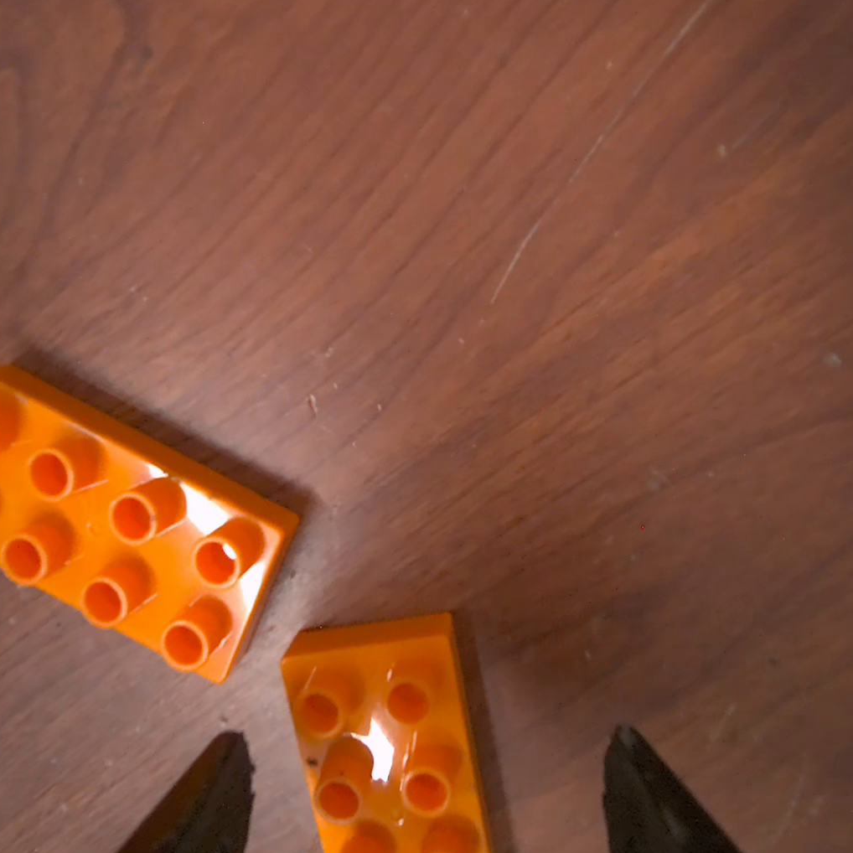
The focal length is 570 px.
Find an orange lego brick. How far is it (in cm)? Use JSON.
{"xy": [114, 525], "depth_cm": 10.0}
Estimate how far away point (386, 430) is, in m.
0.107
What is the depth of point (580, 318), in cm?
10.0
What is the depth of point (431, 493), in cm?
10.8
